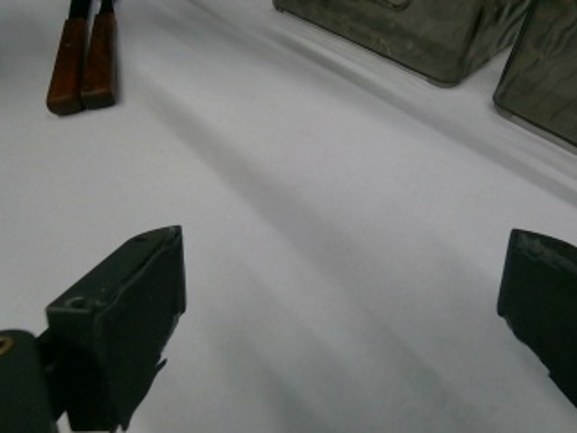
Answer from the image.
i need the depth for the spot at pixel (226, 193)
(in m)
0.169 metres.

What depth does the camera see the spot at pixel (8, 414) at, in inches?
1.8 inches.

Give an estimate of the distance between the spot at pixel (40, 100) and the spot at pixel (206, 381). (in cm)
19.2 centimetres.

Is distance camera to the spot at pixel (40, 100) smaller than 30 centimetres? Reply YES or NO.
YES.

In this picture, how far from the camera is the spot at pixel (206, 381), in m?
0.121 metres.

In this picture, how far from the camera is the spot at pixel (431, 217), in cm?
15.4 centimetres.

